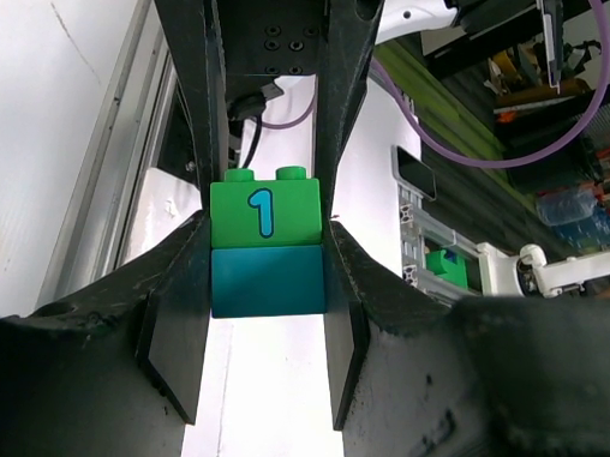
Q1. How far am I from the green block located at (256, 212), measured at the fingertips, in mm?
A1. 14

